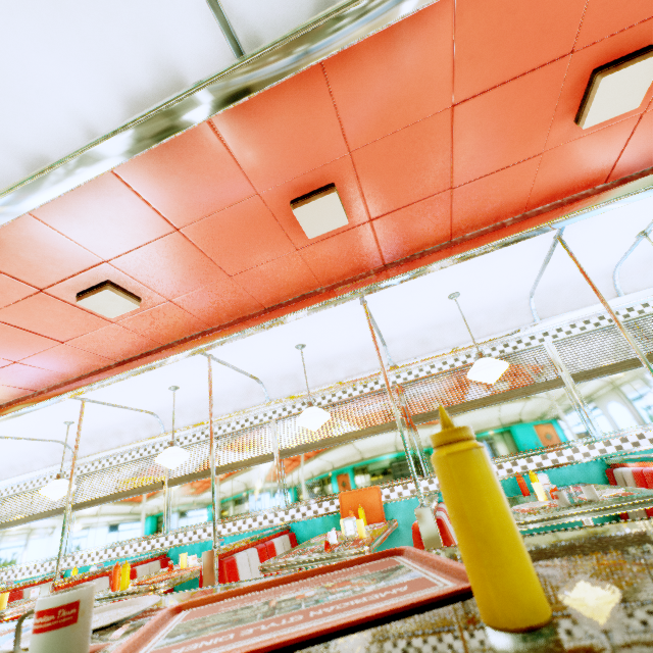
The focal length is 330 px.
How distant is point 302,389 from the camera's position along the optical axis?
504 cm

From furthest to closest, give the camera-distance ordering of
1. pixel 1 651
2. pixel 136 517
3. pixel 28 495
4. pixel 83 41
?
pixel 28 495, pixel 136 517, pixel 83 41, pixel 1 651

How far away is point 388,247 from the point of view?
303cm

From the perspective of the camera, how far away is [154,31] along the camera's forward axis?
4.40 feet

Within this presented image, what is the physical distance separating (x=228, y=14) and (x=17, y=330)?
3.29 metres

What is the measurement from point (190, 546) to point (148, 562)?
539 millimetres

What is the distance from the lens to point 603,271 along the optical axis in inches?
160

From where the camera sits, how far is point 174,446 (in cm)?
429

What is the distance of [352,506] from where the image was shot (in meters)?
4.20

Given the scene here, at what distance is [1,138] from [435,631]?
242cm

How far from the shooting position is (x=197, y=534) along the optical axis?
189 inches

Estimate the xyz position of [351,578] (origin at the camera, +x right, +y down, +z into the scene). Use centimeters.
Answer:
(5, 50, 65)

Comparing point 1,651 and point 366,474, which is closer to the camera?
point 1,651

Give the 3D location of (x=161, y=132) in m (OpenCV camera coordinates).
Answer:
(-0.81, -0.95, 1.60)

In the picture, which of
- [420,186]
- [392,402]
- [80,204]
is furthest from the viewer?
[392,402]

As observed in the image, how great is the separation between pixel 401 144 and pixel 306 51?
925mm

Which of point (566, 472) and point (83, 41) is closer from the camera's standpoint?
point (83, 41)

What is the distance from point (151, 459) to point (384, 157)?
5800 millimetres

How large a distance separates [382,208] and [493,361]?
1917 mm

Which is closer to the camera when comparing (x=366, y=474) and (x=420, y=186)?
(x=420, y=186)

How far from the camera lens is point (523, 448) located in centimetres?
395

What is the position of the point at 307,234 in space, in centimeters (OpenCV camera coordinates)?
(-15, -72, 255)

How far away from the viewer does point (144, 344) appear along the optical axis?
146 inches
